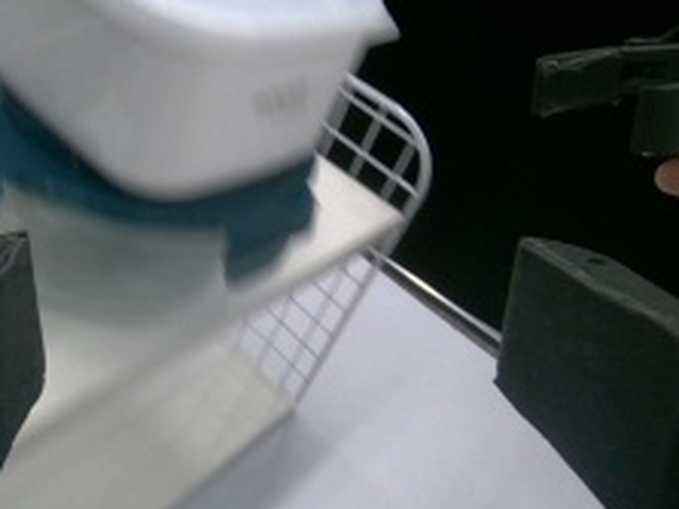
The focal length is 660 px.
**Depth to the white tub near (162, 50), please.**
183 mm

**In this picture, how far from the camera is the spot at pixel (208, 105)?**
199 mm

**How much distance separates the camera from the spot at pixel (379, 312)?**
670 mm

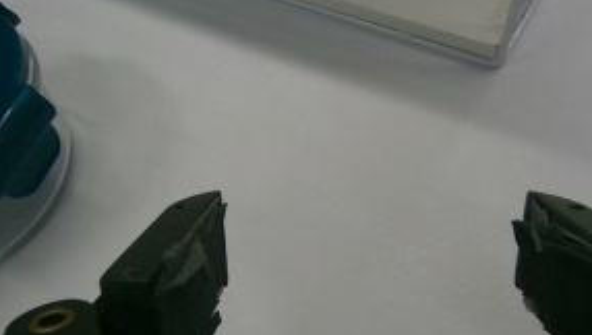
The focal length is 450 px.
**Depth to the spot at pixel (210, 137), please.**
260 mm

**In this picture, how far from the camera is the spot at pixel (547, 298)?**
83 mm

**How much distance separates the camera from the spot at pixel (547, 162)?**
213 mm

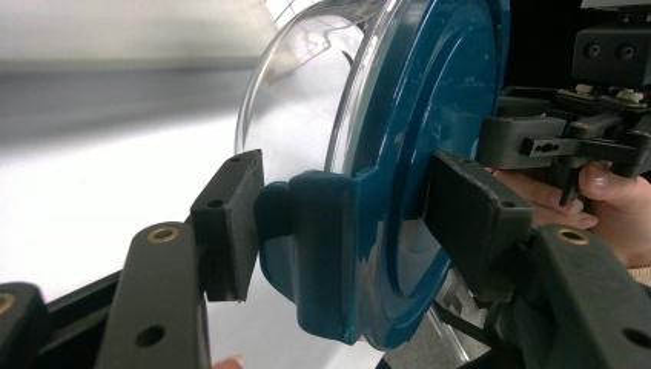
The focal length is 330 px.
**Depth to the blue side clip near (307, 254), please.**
89 mm

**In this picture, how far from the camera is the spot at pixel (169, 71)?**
257 mm

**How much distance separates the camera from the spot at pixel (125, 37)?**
228 mm

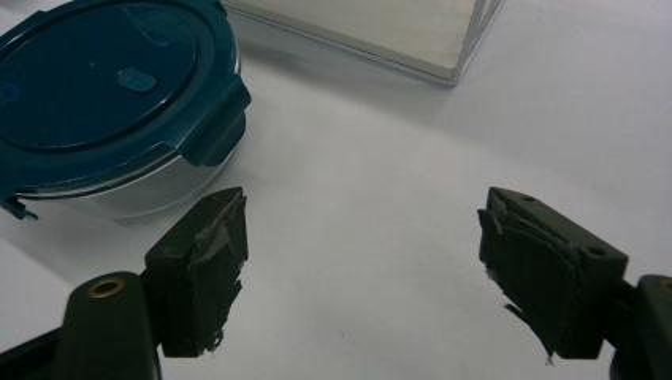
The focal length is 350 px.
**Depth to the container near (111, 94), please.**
167 mm

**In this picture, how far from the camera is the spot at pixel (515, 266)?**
83 mm

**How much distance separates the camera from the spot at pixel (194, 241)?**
71 mm

